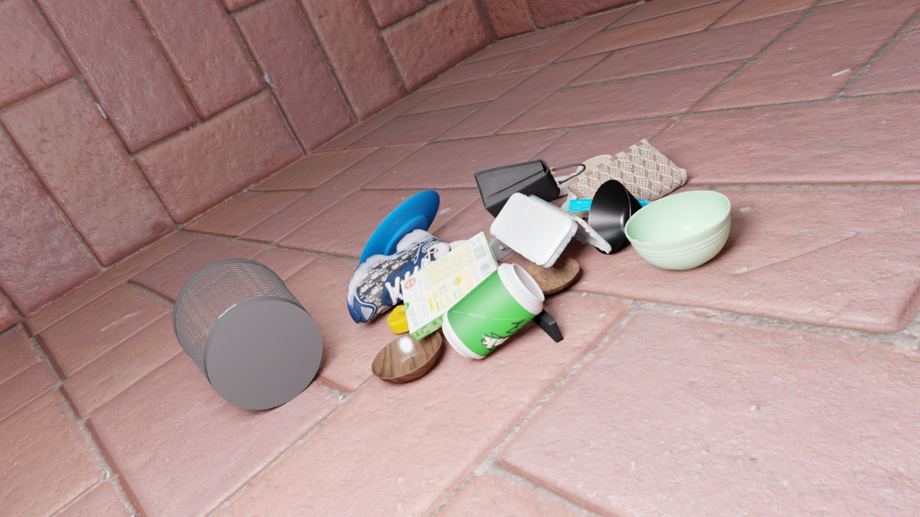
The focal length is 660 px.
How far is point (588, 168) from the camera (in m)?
1.308
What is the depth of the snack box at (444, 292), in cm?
105.8
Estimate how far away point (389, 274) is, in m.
1.190
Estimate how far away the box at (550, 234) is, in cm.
112.8
